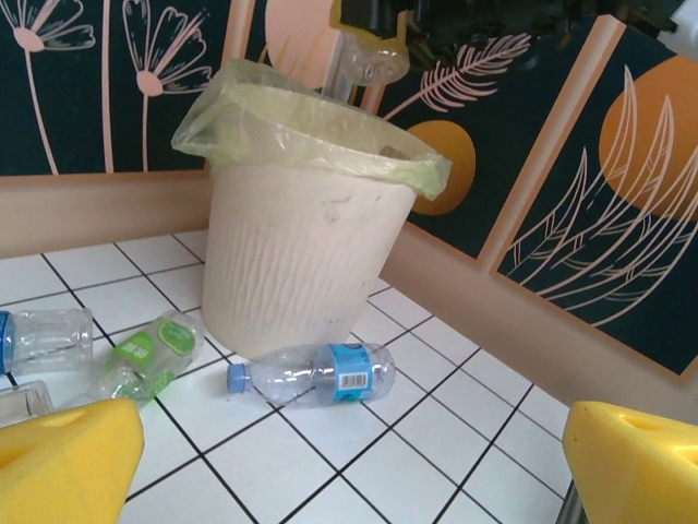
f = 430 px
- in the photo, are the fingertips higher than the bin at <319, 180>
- No.
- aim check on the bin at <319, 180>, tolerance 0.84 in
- No
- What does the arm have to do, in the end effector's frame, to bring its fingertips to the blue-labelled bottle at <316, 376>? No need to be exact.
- 4 cm left, 26 cm down and 31 cm forward.
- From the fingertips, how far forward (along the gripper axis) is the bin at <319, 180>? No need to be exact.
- 34 cm forward.
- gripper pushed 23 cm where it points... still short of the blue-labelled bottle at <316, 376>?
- Yes
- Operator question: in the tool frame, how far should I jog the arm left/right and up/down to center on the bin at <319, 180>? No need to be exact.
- 3 cm left and 4 cm down.
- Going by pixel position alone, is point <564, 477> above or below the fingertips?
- Below.
